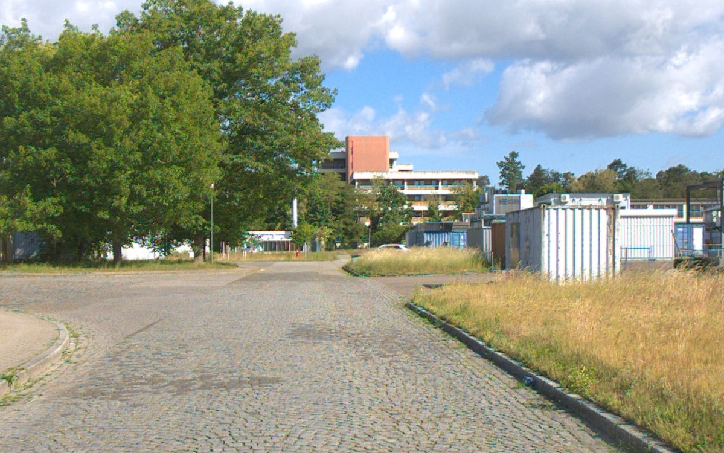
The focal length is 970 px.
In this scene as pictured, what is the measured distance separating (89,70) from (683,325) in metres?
46.8

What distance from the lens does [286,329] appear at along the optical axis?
17432mm

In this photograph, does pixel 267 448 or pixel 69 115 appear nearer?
pixel 267 448

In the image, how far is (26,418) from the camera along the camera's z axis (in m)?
8.96

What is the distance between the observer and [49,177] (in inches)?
1959

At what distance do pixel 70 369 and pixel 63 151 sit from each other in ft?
134

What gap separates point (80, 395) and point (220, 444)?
3.37 metres

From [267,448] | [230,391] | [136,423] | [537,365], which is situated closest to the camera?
[267,448]

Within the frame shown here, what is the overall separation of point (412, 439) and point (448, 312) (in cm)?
1199

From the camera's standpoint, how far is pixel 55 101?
4951 centimetres

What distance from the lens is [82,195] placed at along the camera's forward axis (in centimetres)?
5322

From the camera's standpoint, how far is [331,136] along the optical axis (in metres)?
68.3

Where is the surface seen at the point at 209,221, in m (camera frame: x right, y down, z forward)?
(-10.43, -0.30, 66.31)

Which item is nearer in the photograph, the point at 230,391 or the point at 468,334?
the point at 230,391

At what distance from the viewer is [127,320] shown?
2092 centimetres

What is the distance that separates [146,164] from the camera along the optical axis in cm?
5126

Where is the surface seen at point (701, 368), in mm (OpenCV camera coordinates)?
(3012, 1200, 8678)

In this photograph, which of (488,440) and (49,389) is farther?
(49,389)

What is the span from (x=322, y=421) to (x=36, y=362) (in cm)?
564

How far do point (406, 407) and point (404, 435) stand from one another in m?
1.37

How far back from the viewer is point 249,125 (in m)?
72.2

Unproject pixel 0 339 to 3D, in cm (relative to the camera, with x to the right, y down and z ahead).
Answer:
(-577, 170, 1535)

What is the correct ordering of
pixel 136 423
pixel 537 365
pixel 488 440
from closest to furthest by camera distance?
pixel 488 440 → pixel 136 423 → pixel 537 365
